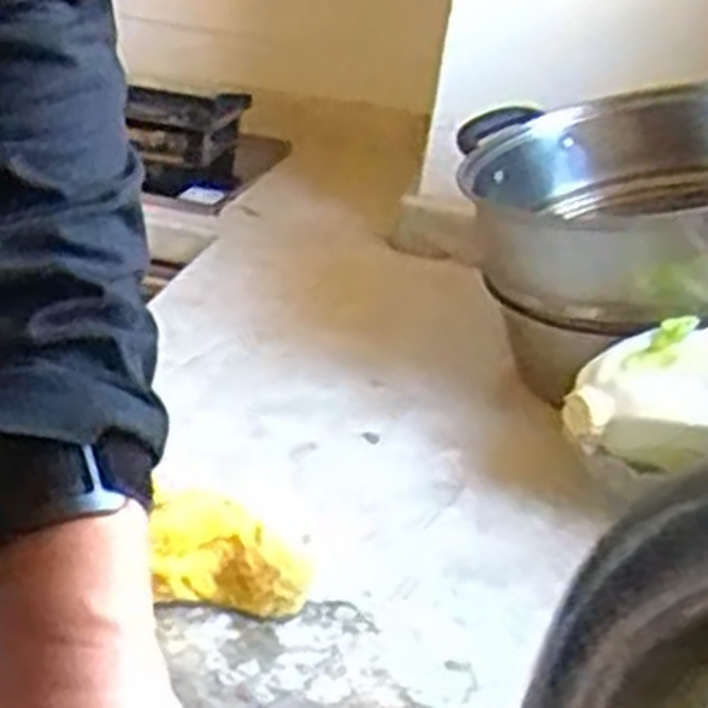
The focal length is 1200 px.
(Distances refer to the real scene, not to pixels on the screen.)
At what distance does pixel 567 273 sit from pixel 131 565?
0.63 metres

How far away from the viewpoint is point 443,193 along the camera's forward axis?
4.343ft

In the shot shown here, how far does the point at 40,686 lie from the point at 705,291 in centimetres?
66.2

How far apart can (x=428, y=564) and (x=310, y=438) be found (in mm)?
142

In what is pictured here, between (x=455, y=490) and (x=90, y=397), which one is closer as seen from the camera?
(x=90, y=397)

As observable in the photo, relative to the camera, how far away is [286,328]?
3.472ft

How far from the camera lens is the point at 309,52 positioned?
1.97 m

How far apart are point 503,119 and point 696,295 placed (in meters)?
0.32

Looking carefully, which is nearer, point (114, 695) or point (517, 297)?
point (114, 695)

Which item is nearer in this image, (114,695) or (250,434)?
(114,695)

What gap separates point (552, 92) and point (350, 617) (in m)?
0.80

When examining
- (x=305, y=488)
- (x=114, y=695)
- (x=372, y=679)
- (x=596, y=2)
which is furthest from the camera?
(x=596, y=2)

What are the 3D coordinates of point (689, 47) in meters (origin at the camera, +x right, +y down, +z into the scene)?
(0.342, -0.315, 1.261)

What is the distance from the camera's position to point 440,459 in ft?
2.86

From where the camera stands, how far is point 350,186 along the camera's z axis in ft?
6.39

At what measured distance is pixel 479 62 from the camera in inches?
51.67

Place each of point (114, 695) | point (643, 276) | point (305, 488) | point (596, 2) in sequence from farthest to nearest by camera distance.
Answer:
point (596, 2) → point (643, 276) → point (305, 488) → point (114, 695)

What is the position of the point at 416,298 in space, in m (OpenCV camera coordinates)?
(0.066, -0.061, 1.321)

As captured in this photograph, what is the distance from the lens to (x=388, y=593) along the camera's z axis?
27.88 inches

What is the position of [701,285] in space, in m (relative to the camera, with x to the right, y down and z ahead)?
(0.245, -0.051, 0.893)

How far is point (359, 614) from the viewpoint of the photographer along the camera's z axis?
2.203 feet

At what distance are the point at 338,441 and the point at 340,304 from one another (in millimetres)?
482

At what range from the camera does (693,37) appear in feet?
4.13
